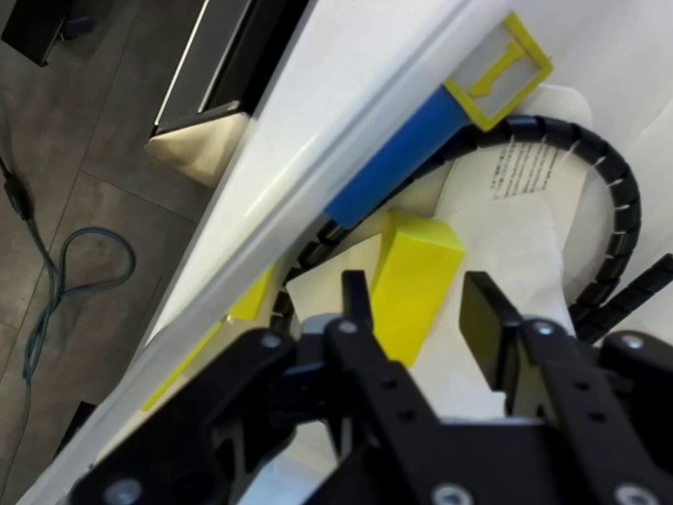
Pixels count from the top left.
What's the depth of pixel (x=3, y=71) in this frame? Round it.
roughly 39 in
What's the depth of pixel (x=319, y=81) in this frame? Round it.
roughly 8 in
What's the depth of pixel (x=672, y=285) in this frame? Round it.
roughly 10 in
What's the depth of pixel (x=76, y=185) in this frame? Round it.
roughly 43 in
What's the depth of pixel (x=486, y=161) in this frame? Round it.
roughly 9 in
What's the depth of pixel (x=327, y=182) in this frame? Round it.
roughly 5 in
